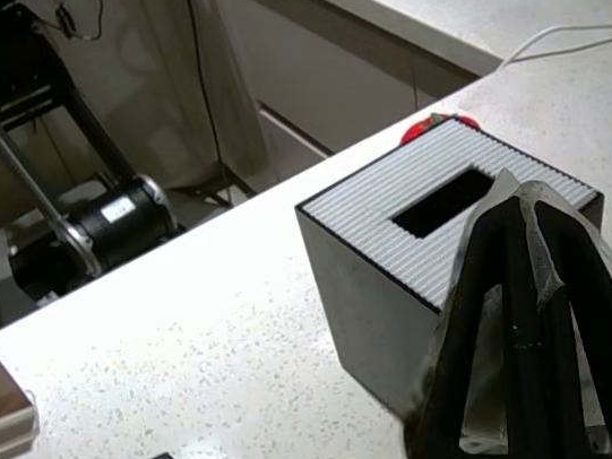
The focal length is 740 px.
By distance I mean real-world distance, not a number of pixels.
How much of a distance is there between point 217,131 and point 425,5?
105.5 cm

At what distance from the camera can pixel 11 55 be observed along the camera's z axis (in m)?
1.42

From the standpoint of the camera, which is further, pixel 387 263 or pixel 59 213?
pixel 59 213

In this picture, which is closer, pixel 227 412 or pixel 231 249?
pixel 227 412

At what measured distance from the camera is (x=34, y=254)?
171.1 centimetres

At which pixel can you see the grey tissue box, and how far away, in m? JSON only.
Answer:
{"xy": [431, 222], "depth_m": 0.444}

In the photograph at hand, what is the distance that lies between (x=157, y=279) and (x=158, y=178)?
1.35 metres

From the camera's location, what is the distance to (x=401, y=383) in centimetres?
46.5

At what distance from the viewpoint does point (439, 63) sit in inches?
37.96

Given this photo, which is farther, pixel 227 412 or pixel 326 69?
pixel 326 69

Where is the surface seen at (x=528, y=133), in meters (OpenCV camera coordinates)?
(0.220, -0.096, 0.710)

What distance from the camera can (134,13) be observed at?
1.72m

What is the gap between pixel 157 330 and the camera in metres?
0.61

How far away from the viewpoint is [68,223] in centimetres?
142.2

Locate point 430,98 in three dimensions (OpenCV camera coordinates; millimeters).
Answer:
(177, -184, 1039)

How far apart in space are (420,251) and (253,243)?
0.29 m

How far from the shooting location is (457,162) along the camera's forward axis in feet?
1.49

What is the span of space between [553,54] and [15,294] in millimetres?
1246
